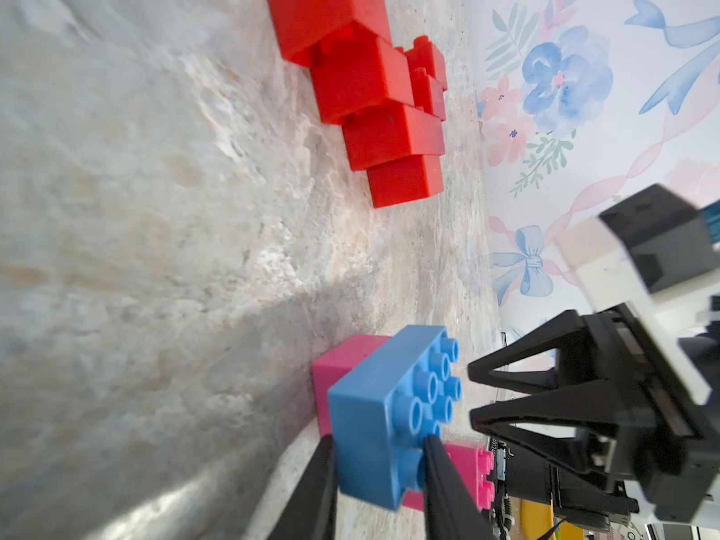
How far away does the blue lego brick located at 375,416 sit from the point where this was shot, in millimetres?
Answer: 79mm
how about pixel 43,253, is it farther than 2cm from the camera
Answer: yes
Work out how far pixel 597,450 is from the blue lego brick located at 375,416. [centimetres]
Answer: 15.3cm
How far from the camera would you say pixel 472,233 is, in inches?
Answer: 15.4in
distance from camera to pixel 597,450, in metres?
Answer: 0.151m
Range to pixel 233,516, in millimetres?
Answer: 82mm
